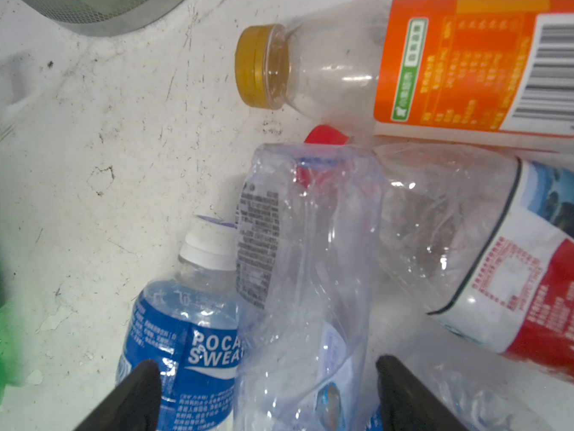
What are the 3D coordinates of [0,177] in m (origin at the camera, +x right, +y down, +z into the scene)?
(-0.246, -0.031, 0.227)

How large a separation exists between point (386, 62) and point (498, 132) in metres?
0.053

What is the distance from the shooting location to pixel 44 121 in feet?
0.720

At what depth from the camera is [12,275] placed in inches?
8.68

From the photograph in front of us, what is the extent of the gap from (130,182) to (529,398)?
260mm

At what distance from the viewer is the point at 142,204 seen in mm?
199

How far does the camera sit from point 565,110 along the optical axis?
0.354 feet

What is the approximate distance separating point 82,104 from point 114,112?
3.2 cm

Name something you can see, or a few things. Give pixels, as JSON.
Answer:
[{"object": "crumpled clear bottle", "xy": [303, 291]}]

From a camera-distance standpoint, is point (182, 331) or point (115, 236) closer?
point (182, 331)

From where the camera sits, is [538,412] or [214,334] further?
[538,412]

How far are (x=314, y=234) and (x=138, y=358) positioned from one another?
0.099 meters

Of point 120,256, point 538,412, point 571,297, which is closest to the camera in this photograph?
point 571,297

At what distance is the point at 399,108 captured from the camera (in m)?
0.124

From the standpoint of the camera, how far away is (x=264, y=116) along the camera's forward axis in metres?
0.183

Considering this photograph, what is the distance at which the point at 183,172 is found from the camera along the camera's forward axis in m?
0.193

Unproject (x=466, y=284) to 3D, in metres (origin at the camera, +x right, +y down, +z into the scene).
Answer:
(0.069, 0.025, 0.119)

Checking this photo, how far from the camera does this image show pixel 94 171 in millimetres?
208
